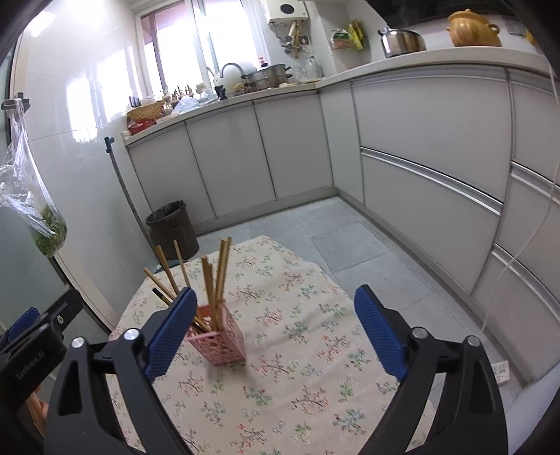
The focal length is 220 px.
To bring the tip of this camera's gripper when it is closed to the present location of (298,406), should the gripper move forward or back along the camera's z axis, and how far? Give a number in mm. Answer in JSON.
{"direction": "forward", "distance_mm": 121}

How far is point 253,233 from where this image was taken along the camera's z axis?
1287mm

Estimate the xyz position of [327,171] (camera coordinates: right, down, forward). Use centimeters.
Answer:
(33.6, -39.9, 136.5)

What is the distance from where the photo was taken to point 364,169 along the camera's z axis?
0.96m

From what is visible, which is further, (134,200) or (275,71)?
(275,71)

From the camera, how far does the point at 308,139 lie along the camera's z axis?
4.059 ft

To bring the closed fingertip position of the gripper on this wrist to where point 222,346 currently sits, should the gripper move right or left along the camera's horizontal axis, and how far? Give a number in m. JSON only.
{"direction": "left", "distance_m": 0.092}

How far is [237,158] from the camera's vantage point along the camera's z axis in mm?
1210

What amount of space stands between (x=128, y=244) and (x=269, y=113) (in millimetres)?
1043

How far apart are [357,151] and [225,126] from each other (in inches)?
28.98

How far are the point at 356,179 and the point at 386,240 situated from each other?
1.208ft

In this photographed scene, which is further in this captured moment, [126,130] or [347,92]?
[126,130]

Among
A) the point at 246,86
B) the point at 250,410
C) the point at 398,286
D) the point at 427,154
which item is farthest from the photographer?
the point at 246,86

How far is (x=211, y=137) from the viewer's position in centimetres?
111.6

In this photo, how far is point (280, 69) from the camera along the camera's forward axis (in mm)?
1151

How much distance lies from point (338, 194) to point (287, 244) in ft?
1.99

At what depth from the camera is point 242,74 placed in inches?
49.08

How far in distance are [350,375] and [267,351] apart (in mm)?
155

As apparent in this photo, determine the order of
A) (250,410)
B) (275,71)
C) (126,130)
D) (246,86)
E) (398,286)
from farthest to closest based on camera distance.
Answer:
(246,86)
(275,71)
(126,130)
(398,286)
(250,410)

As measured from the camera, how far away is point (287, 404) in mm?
257

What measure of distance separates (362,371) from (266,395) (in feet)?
0.53

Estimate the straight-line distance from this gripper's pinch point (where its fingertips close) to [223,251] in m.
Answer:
0.19

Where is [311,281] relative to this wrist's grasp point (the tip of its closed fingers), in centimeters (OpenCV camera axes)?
(8.1, 7.9, 35.9)

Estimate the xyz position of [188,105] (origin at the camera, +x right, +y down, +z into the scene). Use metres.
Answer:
(-0.515, -0.741, 1.031)

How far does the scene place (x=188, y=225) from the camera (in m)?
1.16

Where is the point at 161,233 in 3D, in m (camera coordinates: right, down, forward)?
(-0.618, 0.009, 1.049)

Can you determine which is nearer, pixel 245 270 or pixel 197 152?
pixel 245 270
